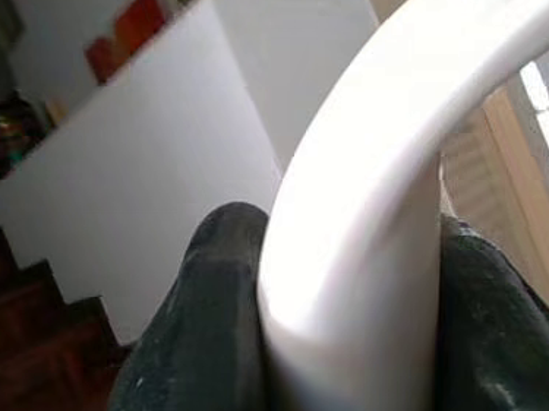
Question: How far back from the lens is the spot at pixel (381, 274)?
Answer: 2.3 inches.

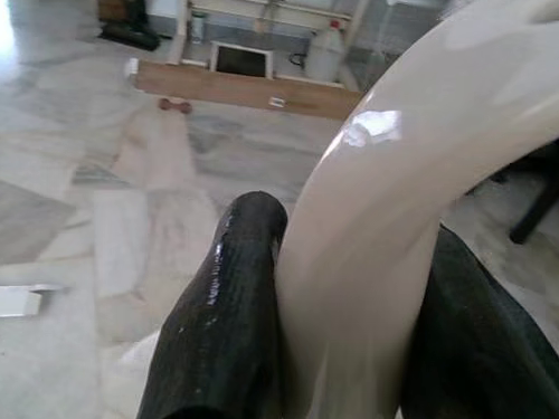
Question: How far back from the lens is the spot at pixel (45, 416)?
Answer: 28.0 inches.

